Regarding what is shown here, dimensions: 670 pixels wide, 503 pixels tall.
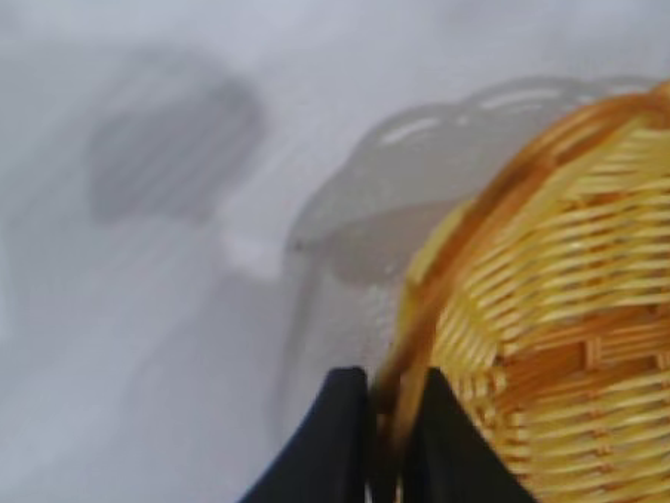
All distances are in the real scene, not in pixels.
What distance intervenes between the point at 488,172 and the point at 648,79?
5.0 cm

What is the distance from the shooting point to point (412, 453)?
0.095m

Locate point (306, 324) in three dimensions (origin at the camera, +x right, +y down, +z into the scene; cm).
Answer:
(-0.7, 1.8, 19.5)

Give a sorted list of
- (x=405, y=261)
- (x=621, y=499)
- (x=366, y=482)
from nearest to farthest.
(x=366, y=482)
(x=621, y=499)
(x=405, y=261)

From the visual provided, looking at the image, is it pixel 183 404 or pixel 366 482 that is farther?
pixel 183 404

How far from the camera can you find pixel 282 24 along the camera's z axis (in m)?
0.185

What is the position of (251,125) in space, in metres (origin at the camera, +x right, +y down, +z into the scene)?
(-0.020, -0.030, 0.187)

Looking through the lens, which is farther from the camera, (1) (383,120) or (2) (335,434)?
(1) (383,120)

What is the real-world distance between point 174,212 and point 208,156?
0.016 m

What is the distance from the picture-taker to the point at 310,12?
18.6 centimetres

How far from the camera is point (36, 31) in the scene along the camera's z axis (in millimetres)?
178

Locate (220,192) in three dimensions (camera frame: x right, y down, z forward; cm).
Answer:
(-2.8, -1.4, 18.8)

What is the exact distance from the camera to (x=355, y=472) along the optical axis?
91 millimetres

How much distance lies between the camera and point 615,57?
19.7cm

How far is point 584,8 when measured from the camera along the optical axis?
19.5cm

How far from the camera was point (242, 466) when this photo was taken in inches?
7.75

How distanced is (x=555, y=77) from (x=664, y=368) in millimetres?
79

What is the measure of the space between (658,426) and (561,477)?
2.9 cm

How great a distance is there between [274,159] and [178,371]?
0.057m

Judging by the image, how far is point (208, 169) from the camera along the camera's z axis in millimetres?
187

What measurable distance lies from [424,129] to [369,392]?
100 mm

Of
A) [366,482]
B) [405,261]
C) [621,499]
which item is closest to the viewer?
[366,482]

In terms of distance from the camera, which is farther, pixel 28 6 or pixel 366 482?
pixel 28 6
